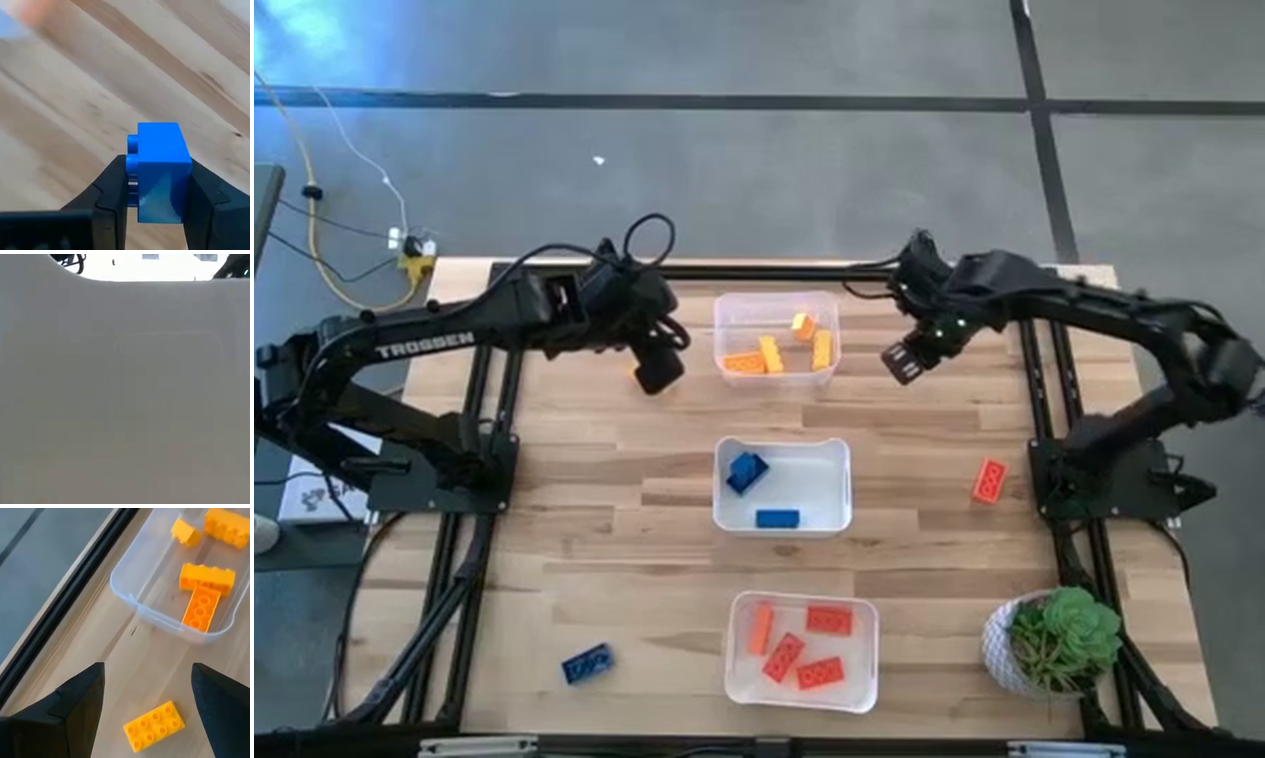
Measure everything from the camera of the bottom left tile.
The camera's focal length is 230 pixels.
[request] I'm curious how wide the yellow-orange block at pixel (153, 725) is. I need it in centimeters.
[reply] Around 3.3cm.
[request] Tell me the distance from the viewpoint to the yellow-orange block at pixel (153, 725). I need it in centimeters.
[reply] Around 25.6cm.
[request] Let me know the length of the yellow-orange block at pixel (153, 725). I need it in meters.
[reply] Around 0.066m.
